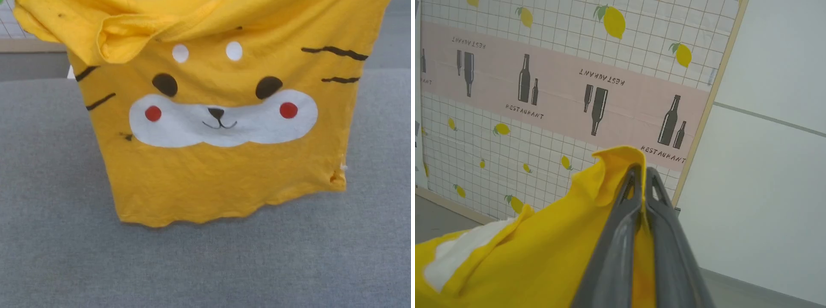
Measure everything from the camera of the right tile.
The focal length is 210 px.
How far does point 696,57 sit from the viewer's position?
0.67m

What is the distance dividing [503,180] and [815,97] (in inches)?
54.09

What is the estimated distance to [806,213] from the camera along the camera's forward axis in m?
0.87

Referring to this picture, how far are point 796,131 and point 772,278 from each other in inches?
29.36

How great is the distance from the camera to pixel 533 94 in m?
0.86

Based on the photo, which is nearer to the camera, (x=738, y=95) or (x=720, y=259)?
(x=738, y=95)

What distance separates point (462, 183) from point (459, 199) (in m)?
0.10

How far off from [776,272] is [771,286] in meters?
0.08

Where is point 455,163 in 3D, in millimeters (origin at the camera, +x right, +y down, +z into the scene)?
(-794, 45, 1067)

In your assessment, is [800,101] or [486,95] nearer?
[800,101]

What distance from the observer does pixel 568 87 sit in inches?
32.05

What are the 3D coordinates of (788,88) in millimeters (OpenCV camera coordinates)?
(664, -258, 773)

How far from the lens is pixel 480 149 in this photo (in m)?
1.00

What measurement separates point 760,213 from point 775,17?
0.81 m

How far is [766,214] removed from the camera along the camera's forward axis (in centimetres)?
91.4

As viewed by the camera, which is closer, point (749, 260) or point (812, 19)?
point (812, 19)

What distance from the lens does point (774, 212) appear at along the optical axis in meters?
0.91

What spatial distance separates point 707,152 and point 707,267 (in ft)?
2.01

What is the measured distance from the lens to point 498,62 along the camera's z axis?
0.86 m

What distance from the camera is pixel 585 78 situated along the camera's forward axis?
0.79m

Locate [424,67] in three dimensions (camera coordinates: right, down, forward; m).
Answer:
(-0.873, -0.385, 0.966)
